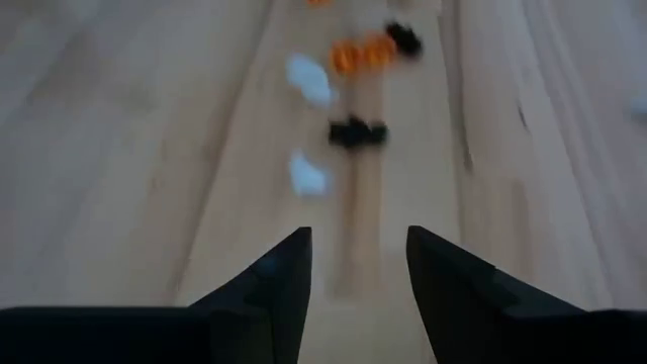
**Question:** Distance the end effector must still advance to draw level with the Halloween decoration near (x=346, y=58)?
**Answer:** 14.6 centimetres

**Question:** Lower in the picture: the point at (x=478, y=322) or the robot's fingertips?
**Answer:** the point at (x=478, y=322)

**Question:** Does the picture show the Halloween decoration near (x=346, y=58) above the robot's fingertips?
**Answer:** yes

